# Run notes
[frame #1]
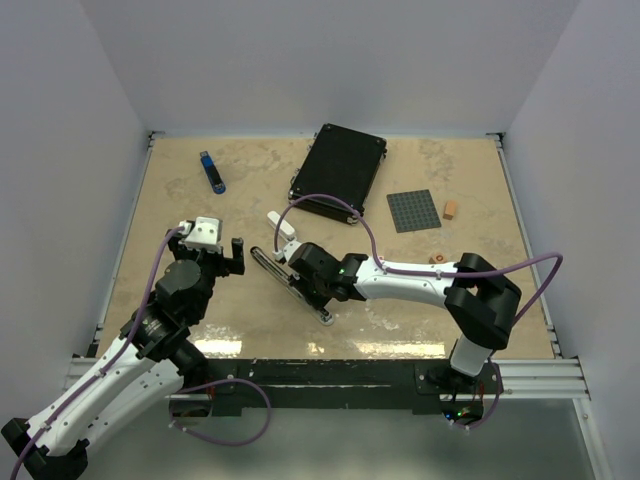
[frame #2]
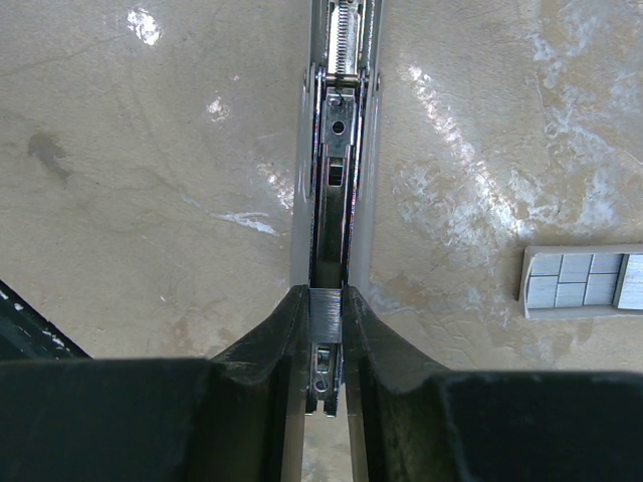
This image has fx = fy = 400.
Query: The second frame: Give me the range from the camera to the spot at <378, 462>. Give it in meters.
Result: 0.061
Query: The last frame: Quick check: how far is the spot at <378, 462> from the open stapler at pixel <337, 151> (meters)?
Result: 0.105
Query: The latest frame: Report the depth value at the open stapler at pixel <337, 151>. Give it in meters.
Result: 0.141
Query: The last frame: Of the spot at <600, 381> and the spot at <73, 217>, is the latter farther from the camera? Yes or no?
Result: yes
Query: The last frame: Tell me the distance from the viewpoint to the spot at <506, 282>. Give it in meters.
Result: 0.181
